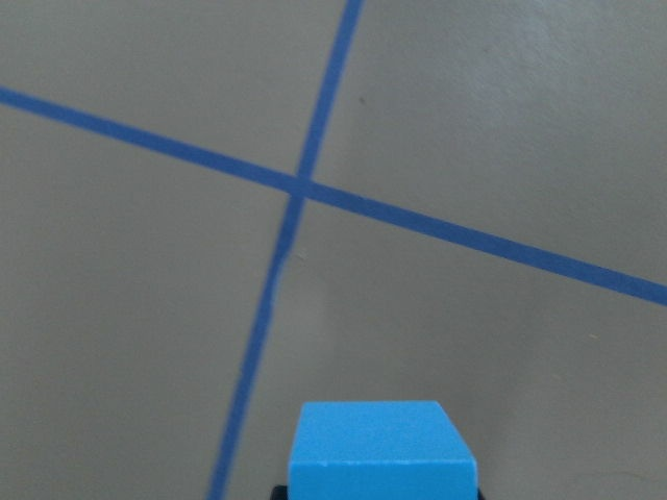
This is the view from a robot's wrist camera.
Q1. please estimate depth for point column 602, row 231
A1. 0.261 m

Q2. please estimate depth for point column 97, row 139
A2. 0.312 m

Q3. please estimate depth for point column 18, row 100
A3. 0.322 m

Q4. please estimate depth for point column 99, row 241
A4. 0.308 m

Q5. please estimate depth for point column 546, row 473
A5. 0.259 m

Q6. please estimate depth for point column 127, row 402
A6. 0.300 m

